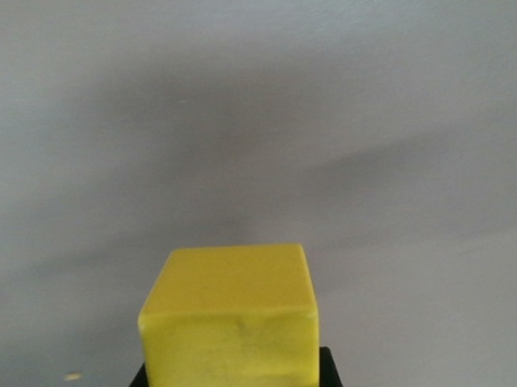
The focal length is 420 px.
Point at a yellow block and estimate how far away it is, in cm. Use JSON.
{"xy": [229, 326], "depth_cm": 11.5}
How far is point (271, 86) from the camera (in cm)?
20.0
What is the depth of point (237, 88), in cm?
20.1
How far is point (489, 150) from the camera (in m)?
0.209
